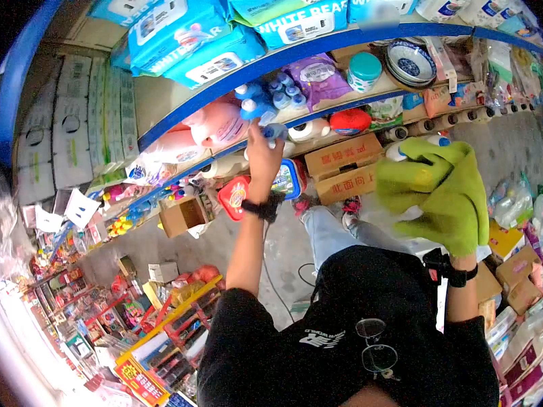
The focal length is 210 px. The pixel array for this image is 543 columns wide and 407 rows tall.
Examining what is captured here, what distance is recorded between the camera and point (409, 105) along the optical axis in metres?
0.84

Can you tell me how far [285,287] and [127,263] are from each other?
1.94 m

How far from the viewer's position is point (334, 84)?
0.59 metres

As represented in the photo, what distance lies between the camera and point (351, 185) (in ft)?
3.22

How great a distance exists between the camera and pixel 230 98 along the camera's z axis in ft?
1.80

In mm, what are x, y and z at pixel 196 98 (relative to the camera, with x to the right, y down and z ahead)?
(-158, -219, 378)

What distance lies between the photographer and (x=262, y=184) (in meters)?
0.41

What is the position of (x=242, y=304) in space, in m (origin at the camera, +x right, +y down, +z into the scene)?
(-0.059, 0.195, 0.370)

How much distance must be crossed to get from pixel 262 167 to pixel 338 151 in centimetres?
66.4

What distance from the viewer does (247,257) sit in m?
0.41

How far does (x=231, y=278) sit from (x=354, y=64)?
635 mm

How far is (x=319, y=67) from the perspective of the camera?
0.56 meters

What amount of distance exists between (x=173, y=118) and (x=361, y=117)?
2.614 ft

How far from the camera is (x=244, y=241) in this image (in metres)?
0.41

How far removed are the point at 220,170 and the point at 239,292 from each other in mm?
802

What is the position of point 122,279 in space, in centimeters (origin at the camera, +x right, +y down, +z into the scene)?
(-181.3, 87.3, 190.2)

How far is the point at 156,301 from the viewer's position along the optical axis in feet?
5.21

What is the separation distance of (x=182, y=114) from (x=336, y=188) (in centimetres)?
80.8
